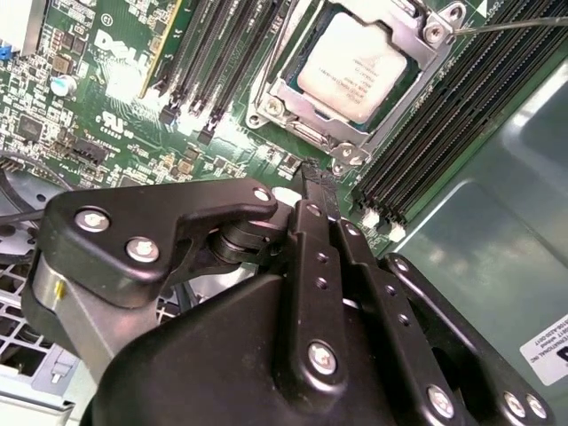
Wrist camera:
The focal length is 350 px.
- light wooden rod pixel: Can't see any light wooden rod
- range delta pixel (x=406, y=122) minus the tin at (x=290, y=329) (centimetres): No tin in view
